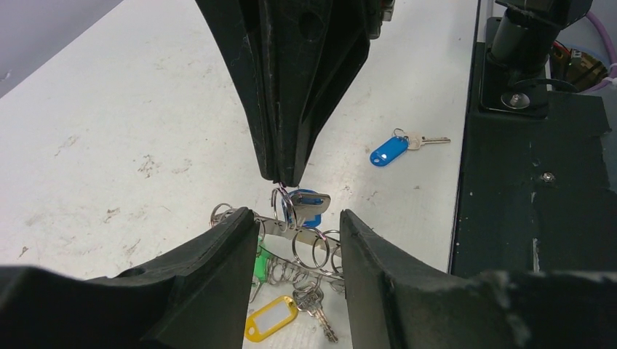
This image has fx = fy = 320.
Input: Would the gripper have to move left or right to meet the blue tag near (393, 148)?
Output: right
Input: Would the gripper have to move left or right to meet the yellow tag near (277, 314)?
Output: left
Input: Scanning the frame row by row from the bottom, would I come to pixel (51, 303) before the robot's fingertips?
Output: yep
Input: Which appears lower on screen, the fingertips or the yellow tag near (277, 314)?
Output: the yellow tag near (277, 314)
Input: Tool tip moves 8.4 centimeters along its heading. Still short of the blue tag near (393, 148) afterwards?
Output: yep
